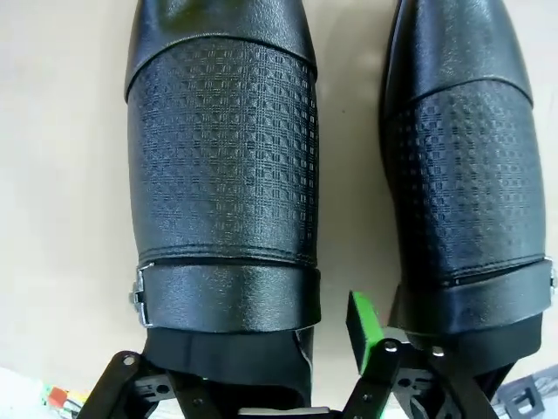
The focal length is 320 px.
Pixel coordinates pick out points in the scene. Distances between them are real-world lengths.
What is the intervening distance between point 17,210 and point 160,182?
6.76 inches

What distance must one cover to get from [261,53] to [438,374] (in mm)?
119

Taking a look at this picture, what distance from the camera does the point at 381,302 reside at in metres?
0.207

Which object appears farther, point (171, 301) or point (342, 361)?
point (342, 361)

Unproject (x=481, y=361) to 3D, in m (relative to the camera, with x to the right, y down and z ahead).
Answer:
(0.083, 0.060, 0.102)

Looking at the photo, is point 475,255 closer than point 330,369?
Yes

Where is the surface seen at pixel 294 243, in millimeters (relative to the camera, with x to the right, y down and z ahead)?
(5, 9, 102)

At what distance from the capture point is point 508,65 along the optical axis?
3.63 inches

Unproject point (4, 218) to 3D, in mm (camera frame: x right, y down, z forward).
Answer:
(-213, 2, 180)

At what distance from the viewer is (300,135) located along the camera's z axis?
0.356ft

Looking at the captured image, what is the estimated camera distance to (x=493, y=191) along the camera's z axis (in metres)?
0.099

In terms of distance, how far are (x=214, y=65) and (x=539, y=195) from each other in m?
0.137

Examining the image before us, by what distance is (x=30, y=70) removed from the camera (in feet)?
0.435

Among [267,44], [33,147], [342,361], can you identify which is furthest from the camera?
[342,361]

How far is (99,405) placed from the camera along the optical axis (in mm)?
67

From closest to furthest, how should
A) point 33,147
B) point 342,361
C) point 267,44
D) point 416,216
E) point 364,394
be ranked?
point 364,394 → point 267,44 → point 416,216 → point 33,147 → point 342,361

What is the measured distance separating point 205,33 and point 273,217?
68 mm

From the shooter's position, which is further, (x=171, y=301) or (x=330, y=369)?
(x=330, y=369)

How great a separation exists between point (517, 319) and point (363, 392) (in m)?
0.071

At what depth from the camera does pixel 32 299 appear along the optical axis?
218 millimetres

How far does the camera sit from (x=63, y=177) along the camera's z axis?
0.543 feet

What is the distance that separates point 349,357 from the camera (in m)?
0.236

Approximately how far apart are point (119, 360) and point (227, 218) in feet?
0.196
